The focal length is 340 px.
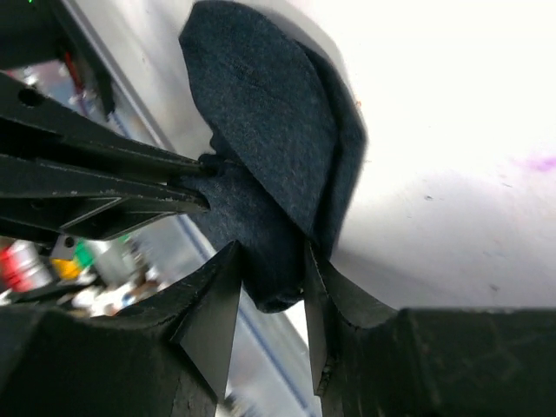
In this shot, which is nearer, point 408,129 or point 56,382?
point 56,382

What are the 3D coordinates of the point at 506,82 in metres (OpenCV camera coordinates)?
(0.043, -0.024, 0.066)

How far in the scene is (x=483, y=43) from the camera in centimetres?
6.6

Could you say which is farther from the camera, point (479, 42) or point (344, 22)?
point (344, 22)

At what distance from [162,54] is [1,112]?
83mm

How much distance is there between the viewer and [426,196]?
0.094m

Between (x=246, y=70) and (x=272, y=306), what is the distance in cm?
9.4

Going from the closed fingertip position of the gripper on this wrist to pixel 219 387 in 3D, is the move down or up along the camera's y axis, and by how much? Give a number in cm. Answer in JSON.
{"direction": "down", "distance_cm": 3.8}

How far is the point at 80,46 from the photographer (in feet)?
0.934

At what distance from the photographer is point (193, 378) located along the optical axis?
77mm

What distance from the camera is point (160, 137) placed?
260mm

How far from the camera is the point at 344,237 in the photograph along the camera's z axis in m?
0.133

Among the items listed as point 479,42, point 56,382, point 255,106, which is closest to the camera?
point 56,382

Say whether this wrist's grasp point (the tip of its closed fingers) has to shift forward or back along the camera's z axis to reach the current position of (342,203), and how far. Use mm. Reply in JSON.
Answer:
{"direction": "back", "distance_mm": 28}

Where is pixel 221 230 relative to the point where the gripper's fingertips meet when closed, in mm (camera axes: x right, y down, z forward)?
(-23, -8, 3)

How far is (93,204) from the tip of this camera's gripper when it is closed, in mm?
88

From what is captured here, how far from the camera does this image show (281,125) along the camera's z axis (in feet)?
0.386

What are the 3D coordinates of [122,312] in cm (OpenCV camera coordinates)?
(-3.6, 2.3, 7.4)

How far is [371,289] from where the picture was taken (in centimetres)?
13.5

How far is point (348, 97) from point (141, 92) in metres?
0.200

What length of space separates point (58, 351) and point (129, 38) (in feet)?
0.748

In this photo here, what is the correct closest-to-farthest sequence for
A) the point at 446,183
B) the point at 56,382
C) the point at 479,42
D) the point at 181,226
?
the point at 56,382 → the point at 479,42 → the point at 446,183 → the point at 181,226

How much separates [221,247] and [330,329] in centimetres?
9.3

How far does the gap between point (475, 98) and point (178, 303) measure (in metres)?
0.081

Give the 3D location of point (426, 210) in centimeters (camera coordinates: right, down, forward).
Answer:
(4.0, 0.1, 9.6)

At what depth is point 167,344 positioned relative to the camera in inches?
2.41

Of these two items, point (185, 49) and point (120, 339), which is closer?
point (120, 339)
